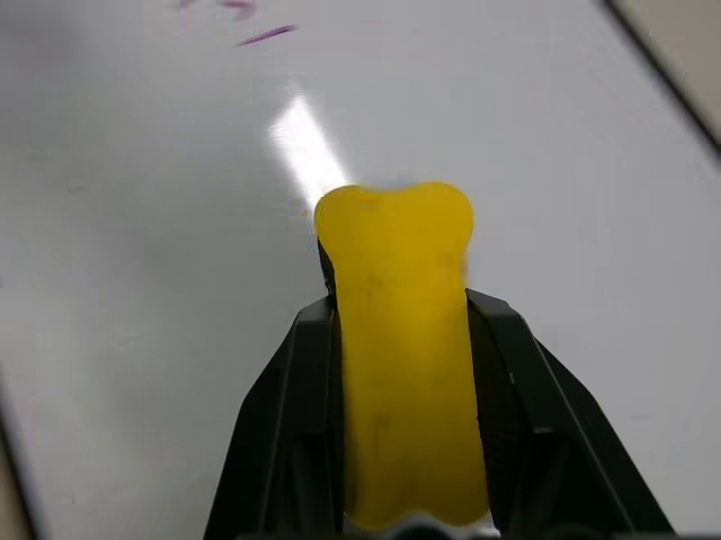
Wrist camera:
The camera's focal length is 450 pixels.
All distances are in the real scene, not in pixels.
spatial distance pixel (x=507, y=406) to pixel (x=408, y=300):
2.7 cm
pixel (x=347, y=230) depth value:
9.3 cm
farther target (pixel (x=119, y=284), pixel (x=515, y=359)):
pixel (x=119, y=284)
pixel (x=392, y=126) depth estimate:
12.5 cm
pixel (x=70, y=457) camera depth:
10.5 cm
depth at pixel (x=507, y=406):
6.8 cm
lens-to-pixel (x=408, y=300) distance:
8.7 cm
true distance pixel (x=347, y=230) to pixel (x=70, y=457):
8.6 cm
